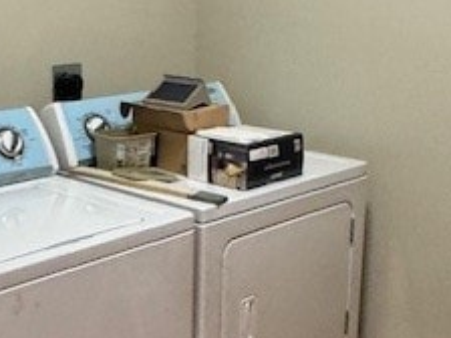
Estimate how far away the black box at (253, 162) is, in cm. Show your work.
Edge pixels: (187, 156), (304, 160)
Actual span ≈ 30.1 cm
Span in pixels = √((304 − 187)² + (160 − 156)²) = 117 px
Focal length ≈ 900 px
Distance = focal length × actual span ÷ span in pixels = 900 × 30.1 ÷ 117 = 231.5 cm
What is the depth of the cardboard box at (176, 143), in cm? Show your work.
Edge pixels: (132, 123), (229, 123)
Actual span ≈ 26.3 cm
Span in pixels = 229 − 132 = 97 px
Distance = focal length × actual span ÷ span in pixels = 900 × 26.3 ÷ 97 = 244.0 cm
